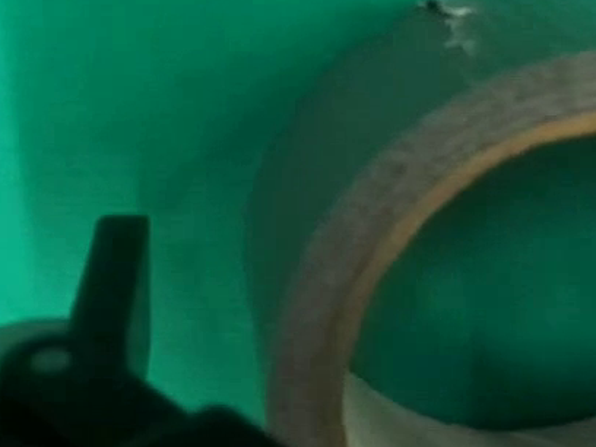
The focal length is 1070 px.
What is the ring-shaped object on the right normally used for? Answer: Sticking or sealing things
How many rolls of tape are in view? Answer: There is one roll of tape.
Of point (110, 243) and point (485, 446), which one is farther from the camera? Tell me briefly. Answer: Point (485, 446).
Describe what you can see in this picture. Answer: A roll of tape with a cardboard core is seen up close on the right, partly cut off by the edge of the photo. The background is a green surface. A dark, blurry part that looks like the gripper is in the lower left corner.
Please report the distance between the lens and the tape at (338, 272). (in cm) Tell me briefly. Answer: It's about 14.0 centimeters away.
